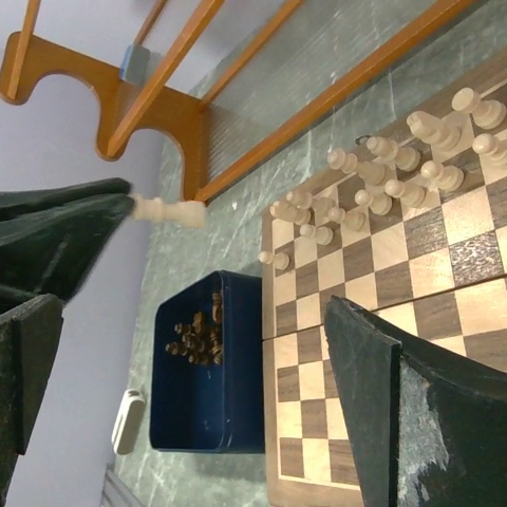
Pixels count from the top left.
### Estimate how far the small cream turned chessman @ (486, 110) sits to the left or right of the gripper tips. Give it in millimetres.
173 mm right.

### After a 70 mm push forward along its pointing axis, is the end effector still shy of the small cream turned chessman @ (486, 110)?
Yes.

